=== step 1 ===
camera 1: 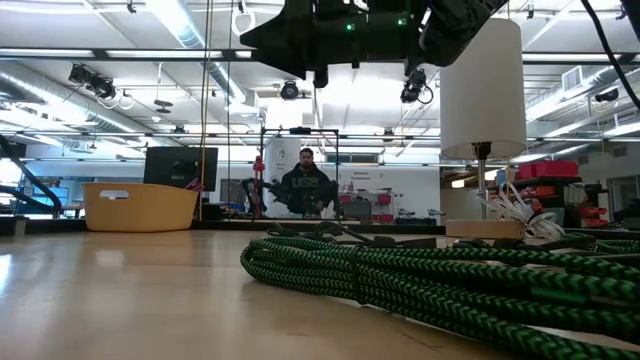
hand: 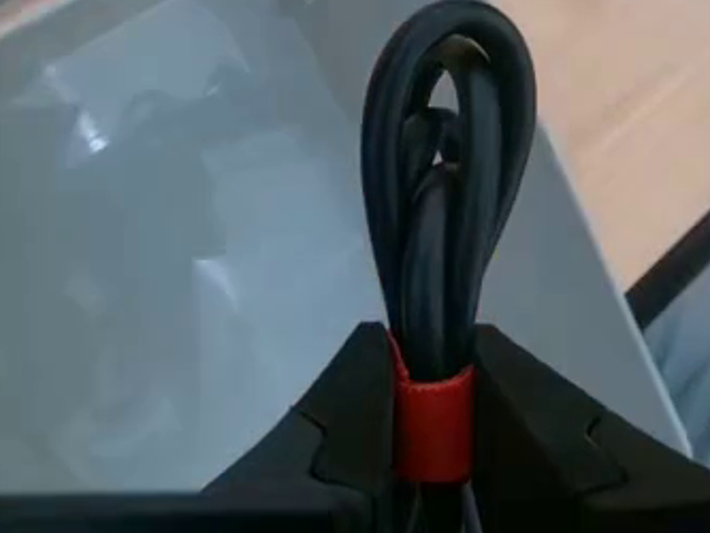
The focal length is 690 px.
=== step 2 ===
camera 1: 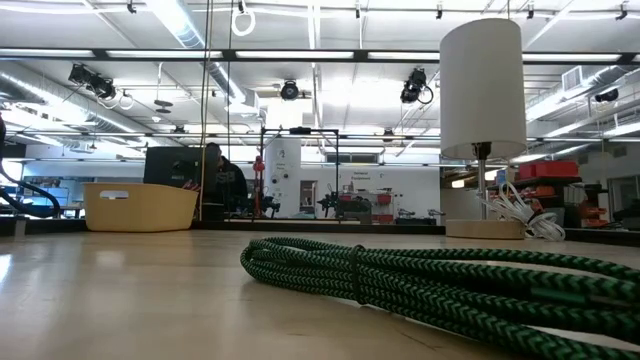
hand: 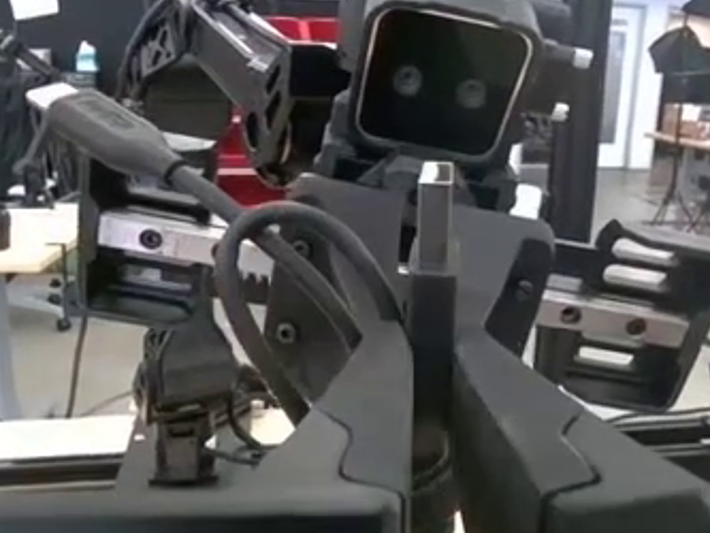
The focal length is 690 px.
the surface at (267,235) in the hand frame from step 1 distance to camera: 22.2 cm
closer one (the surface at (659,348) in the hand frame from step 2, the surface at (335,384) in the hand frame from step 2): the surface at (335,384) in the hand frame from step 2
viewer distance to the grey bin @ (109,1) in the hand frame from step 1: 18.7 cm
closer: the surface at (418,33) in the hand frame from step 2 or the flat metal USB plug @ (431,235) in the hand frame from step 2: the flat metal USB plug @ (431,235) in the hand frame from step 2
